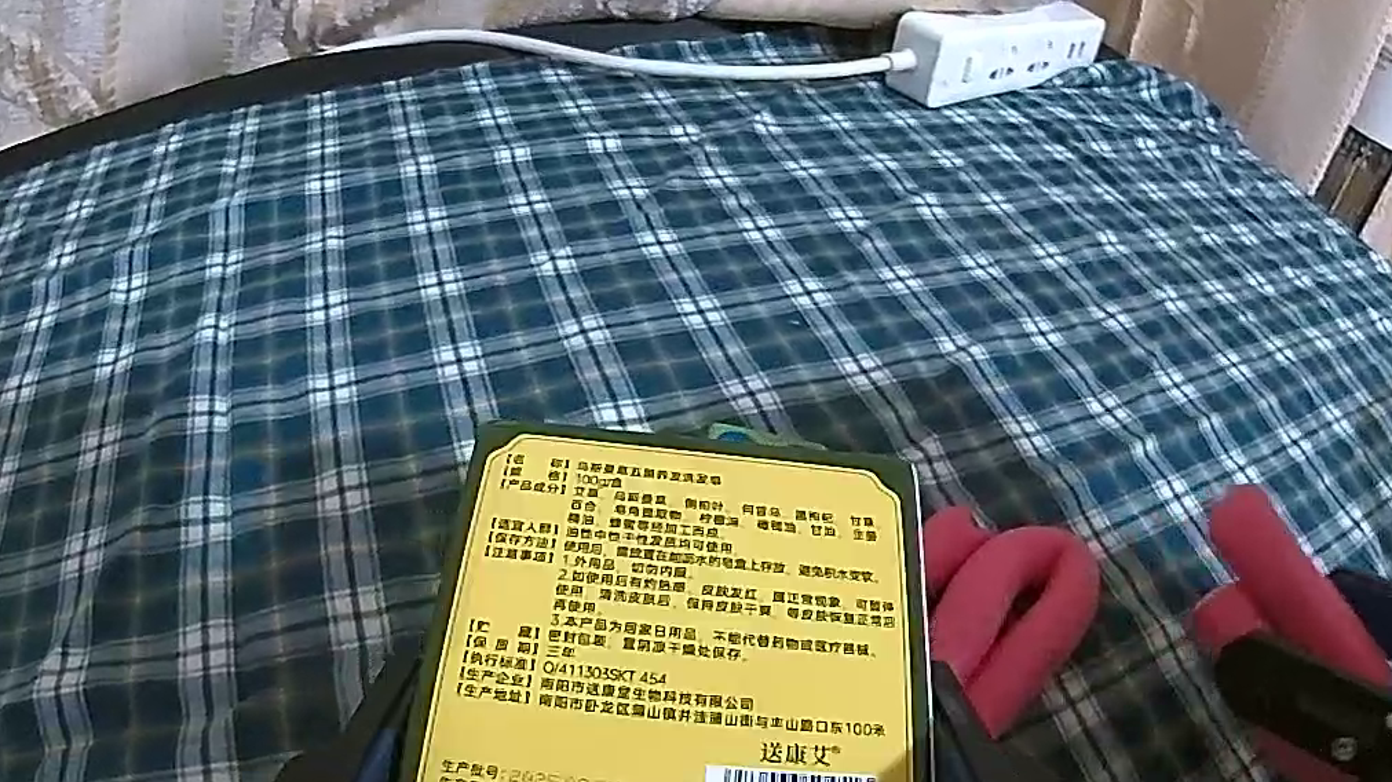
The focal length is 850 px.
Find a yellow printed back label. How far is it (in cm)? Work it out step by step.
Pixel: (672, 686)
Edges: (442, 646), (914, 685)
Size in pixels = √((914 - 442)² + (685 - 646)²) = 474 px
Real size ≈ 6.0 cm
Distance from the camera = focal length × real size / size in pixels = 850 × 6.0 / 474 = 10.8 cm
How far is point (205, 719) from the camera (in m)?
0.158
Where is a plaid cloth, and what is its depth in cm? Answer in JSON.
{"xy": [22, 512], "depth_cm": 19.0}
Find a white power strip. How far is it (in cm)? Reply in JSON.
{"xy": [963, 53], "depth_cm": 38.0}
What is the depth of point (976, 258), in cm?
30.2
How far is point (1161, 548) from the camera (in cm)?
21.2
